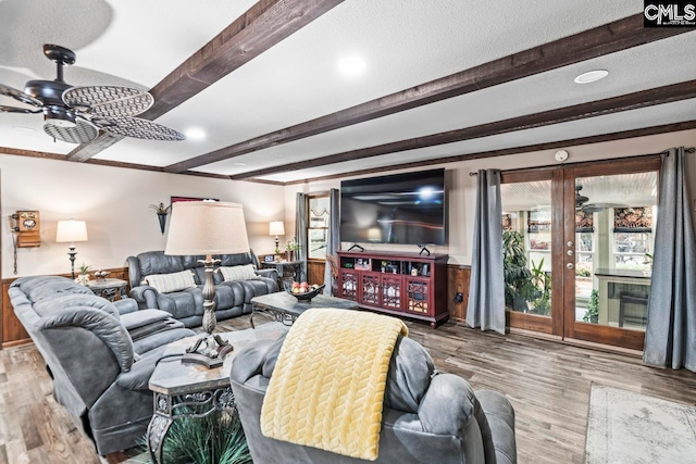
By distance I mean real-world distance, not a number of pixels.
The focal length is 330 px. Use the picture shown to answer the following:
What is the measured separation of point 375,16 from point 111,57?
5.11 feet

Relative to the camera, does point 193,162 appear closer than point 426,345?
No

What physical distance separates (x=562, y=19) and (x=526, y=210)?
2.87 metres

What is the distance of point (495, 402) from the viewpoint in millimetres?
1443

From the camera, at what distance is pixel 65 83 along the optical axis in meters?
2.07

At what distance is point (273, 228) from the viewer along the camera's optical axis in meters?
6.48

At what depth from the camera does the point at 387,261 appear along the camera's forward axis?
5.12 meters

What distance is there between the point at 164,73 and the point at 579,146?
4105 mm

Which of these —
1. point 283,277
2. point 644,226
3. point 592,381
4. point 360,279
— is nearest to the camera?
point 592,381

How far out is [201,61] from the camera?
1840 mm

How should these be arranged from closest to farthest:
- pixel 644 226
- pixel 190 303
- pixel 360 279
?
pixel 644 226 → pixel 190 303 → pixel 360 279

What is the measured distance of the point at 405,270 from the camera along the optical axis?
491 cm

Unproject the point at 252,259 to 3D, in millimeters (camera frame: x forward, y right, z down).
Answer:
(5930, -1712, 489)

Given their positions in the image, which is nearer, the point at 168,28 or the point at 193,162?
the point at 168,28

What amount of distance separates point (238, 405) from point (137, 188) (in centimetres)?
510

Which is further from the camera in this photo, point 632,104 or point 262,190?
point 262,190

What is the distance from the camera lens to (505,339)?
3959 mm

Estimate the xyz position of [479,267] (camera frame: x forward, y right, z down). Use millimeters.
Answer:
(4285, 1703, 466)

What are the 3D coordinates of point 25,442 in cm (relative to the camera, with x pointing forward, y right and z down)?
(211, -206, 135)

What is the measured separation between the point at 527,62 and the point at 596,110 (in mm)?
1276

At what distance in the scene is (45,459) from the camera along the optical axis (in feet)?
6.45

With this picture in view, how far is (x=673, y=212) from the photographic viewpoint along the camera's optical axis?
3133mm

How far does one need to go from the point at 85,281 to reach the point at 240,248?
3431 millimetres
